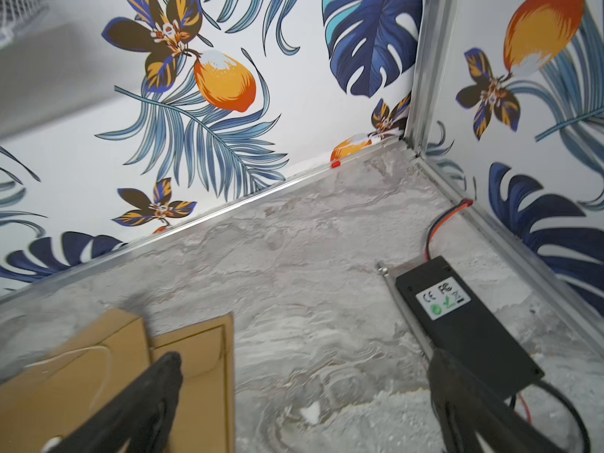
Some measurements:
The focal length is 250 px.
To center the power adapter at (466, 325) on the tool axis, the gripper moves 17.1 cm to the right and 12.9 cm down.
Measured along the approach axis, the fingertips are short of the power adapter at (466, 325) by 13.7 cm.
